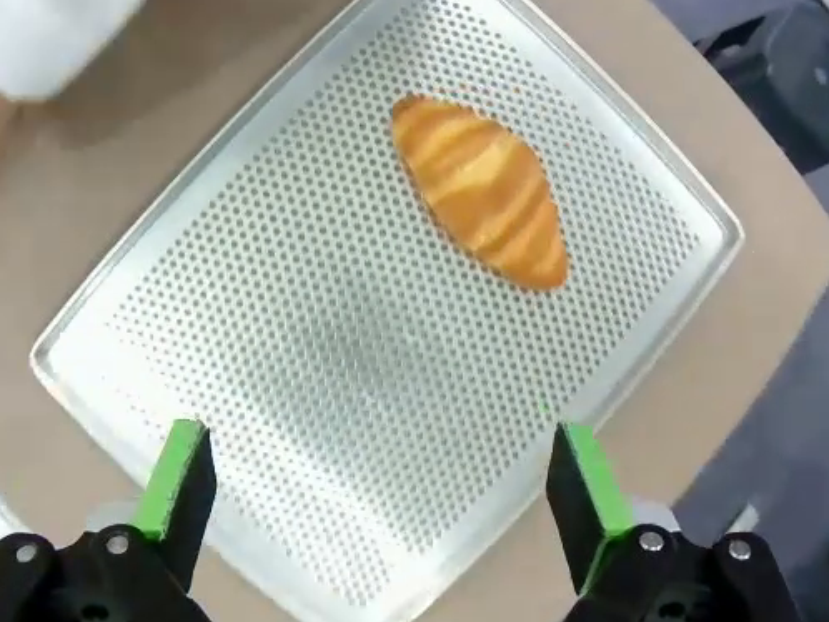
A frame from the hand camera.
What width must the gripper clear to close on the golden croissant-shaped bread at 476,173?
2.7 inches
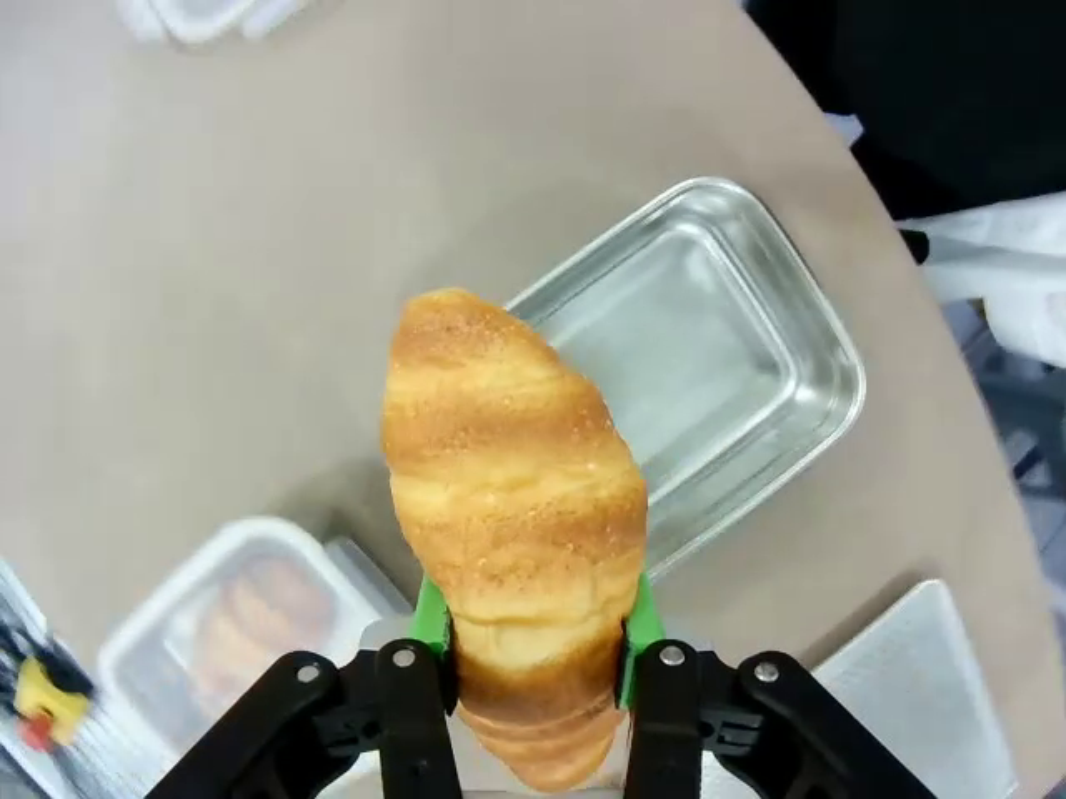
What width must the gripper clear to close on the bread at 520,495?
1.8 inches
